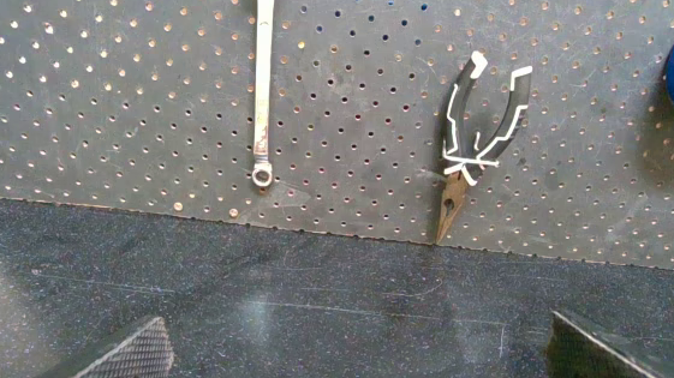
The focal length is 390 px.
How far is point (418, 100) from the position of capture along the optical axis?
325mm

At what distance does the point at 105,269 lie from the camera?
1.020 feet

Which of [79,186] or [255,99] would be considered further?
[79,186]

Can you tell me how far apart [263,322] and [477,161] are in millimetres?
206

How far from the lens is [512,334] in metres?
0.297

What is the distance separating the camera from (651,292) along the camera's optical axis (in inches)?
14.01

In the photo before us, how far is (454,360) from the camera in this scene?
0.886 feet

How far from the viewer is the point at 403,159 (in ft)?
1.138

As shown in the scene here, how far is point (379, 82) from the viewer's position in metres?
0.320

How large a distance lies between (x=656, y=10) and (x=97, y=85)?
445 millimetres

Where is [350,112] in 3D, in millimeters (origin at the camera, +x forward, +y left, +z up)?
(331, -12, 65)

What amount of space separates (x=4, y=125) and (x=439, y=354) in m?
0.410

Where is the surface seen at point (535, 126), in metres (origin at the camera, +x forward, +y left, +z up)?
(0.329, -0.171, 0.054)

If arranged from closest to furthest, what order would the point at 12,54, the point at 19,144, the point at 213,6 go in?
the point at 213,6 → the point at 12,54 → the point at 19,144

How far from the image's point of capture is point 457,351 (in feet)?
0.911

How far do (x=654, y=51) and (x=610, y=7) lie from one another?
5.3cm

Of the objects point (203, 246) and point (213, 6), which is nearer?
point (213, 6)

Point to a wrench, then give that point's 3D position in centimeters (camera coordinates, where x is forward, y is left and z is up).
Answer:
(261, 79), at (31.8, 6.1, 8.8)
